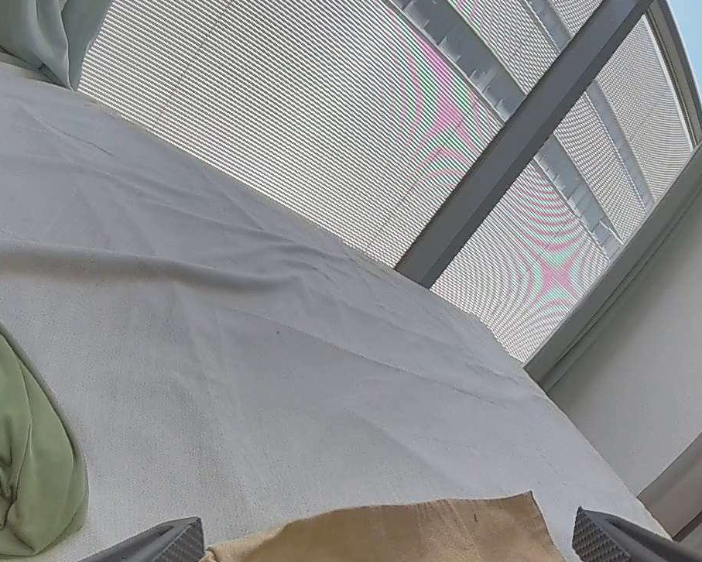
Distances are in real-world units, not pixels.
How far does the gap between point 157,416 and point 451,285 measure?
4.778ft

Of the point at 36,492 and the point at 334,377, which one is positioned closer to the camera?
the point at 36,492

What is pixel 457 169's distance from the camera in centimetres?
146.4

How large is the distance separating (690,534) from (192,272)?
2731 millimetres

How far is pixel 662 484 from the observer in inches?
61.41

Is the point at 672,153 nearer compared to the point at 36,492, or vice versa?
the point at 36,492

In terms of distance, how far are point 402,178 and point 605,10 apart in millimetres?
1105

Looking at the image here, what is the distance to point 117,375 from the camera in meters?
0.273

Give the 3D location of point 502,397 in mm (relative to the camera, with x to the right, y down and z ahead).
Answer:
(355, 270, 872)

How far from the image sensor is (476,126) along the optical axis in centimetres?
139.3

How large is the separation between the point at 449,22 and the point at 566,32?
55.6cm

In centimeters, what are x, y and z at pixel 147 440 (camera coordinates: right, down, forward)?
(-14.1, 10.5, 24.5)

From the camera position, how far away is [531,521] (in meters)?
0.406

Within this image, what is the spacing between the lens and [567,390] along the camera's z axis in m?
1.902

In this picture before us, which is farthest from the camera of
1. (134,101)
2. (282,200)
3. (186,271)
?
(282,200)

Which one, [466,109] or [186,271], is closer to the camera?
[186,271]

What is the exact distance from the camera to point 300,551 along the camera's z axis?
18.3 centimetres

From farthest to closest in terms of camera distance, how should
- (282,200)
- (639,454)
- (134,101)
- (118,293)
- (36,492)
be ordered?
1. (639,454)
2. (282,200)
3. (134,101)
4. (118,293)
5. (36,492)

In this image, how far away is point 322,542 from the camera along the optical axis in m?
0.200

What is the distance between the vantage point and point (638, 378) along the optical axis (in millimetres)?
1665

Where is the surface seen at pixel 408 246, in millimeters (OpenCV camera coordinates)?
(223, -137, 1563)

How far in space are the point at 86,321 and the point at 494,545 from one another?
43.2cm

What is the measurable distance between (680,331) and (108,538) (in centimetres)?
224.7
